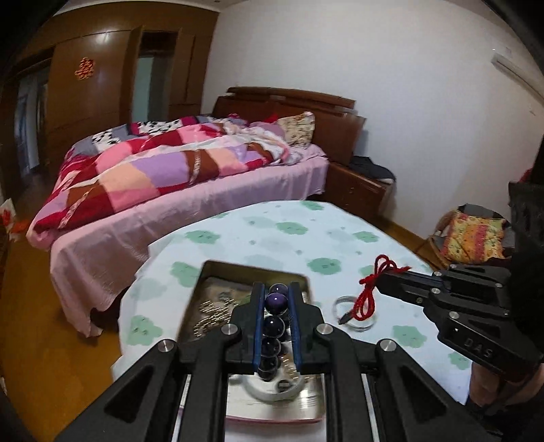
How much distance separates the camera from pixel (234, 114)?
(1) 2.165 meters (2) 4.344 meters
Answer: 1
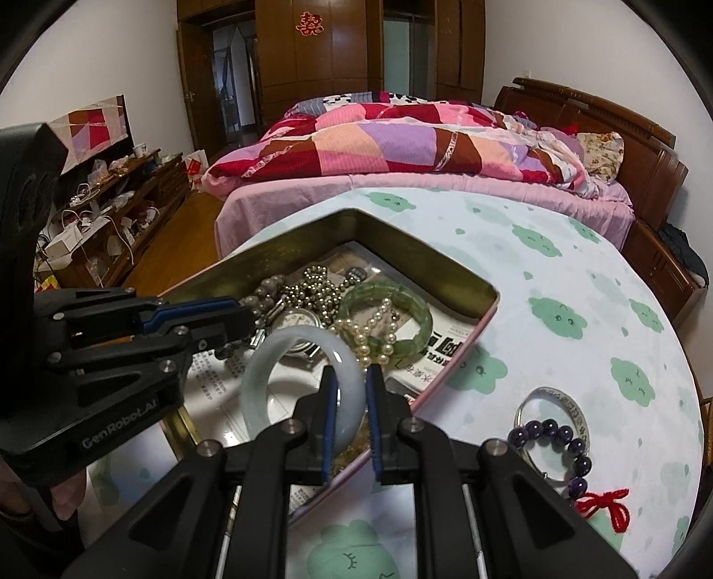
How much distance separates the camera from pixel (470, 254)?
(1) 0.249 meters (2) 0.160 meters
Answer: 1
